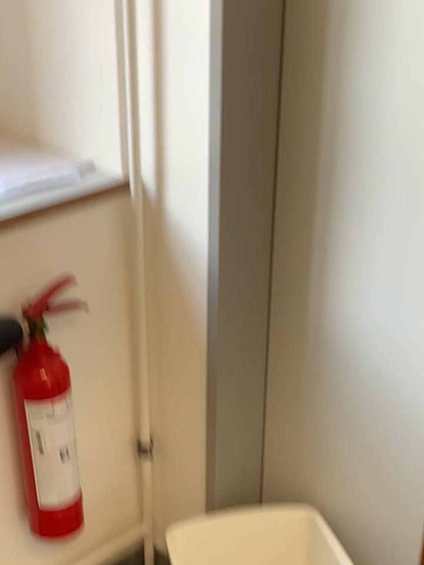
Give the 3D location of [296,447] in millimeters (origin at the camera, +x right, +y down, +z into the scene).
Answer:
(173, 337, 1913)

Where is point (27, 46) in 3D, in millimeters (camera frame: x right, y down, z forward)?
(-366, -467, 1877)

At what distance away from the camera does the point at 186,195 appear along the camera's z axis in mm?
1700

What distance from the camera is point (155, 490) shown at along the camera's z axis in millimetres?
2085

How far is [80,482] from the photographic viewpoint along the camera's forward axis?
1955 millimetres

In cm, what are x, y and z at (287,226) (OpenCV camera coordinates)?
(14, -10, 175)

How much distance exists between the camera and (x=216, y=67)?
1.56 m

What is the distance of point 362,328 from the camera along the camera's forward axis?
1.69 metres

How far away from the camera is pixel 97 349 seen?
1.89 meters

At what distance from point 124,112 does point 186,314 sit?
40 centimetres

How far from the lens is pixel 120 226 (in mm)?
1813

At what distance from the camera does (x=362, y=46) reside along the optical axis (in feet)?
5.01

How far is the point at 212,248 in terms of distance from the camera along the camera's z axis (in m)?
1.69
